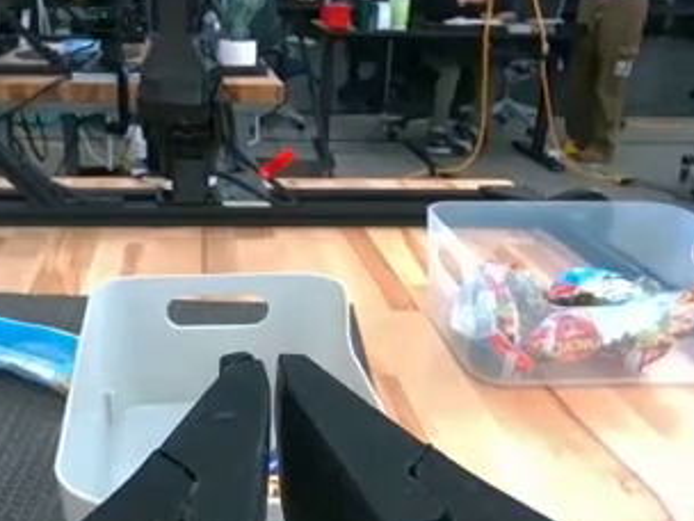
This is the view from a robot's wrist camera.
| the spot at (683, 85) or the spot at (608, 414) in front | spot at (608, 414) |
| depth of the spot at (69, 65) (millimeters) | 1691 |
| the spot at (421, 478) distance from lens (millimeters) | 72 |
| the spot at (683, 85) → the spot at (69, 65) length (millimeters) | 3837 |
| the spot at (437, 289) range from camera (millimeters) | 570 |
